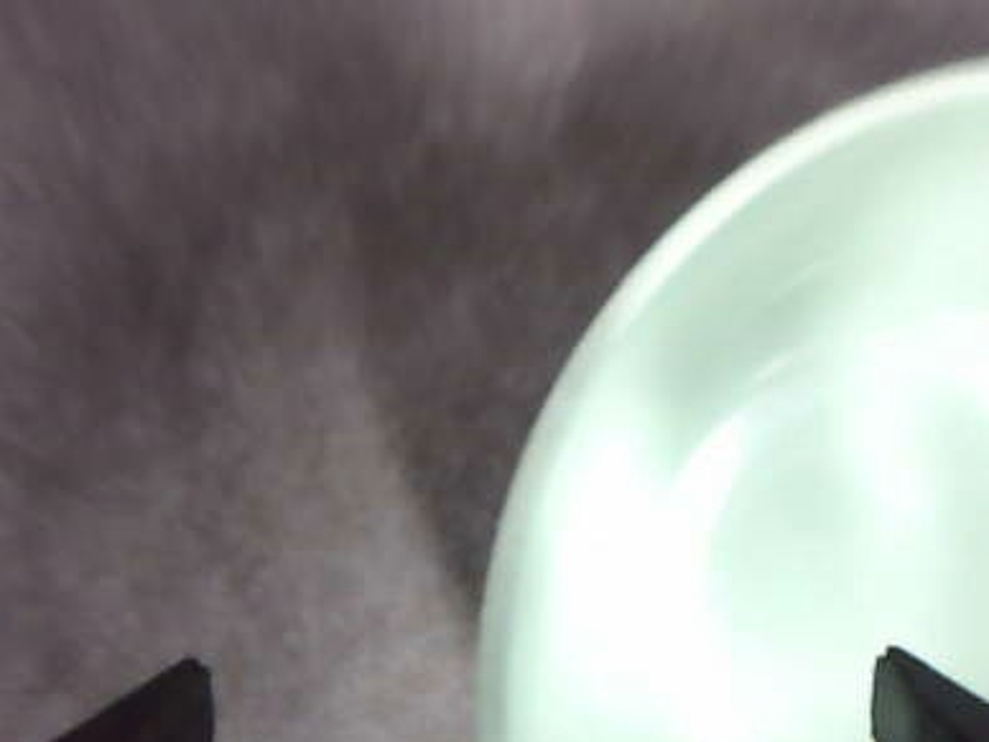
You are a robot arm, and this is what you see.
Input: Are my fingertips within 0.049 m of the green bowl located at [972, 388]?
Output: No.
